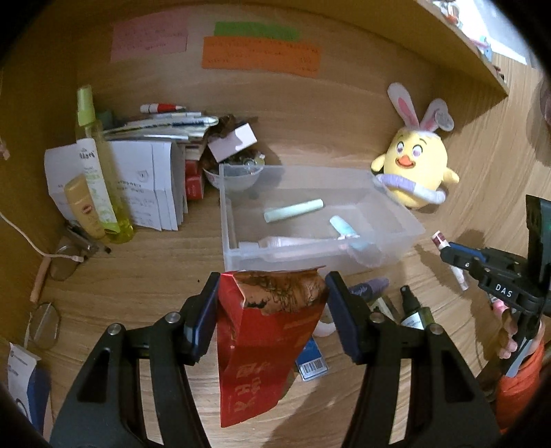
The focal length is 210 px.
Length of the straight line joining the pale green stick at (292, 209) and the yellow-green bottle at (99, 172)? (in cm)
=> ~27.9 cm
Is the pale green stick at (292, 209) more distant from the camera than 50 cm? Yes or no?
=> no
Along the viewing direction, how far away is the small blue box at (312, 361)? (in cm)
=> ~16.8 cm
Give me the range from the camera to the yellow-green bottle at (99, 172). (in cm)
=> ~17.9 cm
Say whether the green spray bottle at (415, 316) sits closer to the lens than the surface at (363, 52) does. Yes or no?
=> yes
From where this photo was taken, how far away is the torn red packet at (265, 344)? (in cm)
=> ~9.3 cm
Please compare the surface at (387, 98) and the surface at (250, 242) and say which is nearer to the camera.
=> the surface at (250, 242)
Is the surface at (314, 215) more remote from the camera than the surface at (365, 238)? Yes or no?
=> yes
